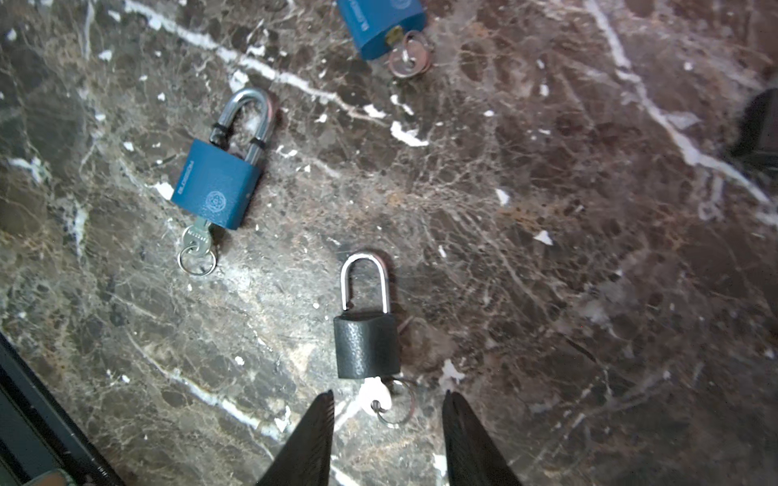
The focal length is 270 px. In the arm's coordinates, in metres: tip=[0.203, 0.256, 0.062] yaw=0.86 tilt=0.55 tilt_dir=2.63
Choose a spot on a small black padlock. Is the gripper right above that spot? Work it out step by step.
Small black padlock: pixel (366, 331)
Where the gripper would land: (392, 368)
Error right in the picture ≈ -0.013 m
Error up in the picture ≈ 0.017 m
Picture right, in the arm's axes = (cos(yaw), sin(yaw)) = (cos(0.86), sin(0.86)) = (0.652, 0.758)
Picture up, in the arm's axes = (-sin(yaw), cos(yaw)) = (-0.758, 0.652)
Move = error right × picture right + error up × picture up = -0.013 × (0.652, 0.758) + 0.017 × (-0.758, 0.652) = (-0.021, 0.001) m
New position = tip + move = (0.203, 0.256) + (-0.021, 0.001) = (0.182, 0.257) m
Length of the move = √((-0.021)² + 0.001²) = 0.021 m
Lined up (within 0.02 m)? 0.021 ≥ 0.02, so no
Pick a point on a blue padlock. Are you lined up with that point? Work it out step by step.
Blue padlock: pixel (217, 181)
Where the gripper would land: (392, 368)
Error right in the picture ≈ -0.089 m
Error up in the picture ≈ 0.088 m
Picture right, in the arm's axes = (cos(yaw), sin(yaw)) = (cos(0.86), sin(0.86)) = (0.652, 0.758)
Picture up, in the arm's axes = (-sin(yaw), cos(yaw)) = (-0.758, 0.652)
Move = error right × picture right + error up × picture up = -0.089 × (0.652, 0.758) + 0.088 × (-0.758, 0.652) = (-0.125, -0.010) m
New position = tip + move = (0.203, 0.256) + (-0.125, -0.010) = (0.078, 0.246) m
Length of the move = √((-0.125)² + (-0.010)²) = 0.125 m
Lined up (within 0.02 m)? 0.125 ≥ 0.02, so no
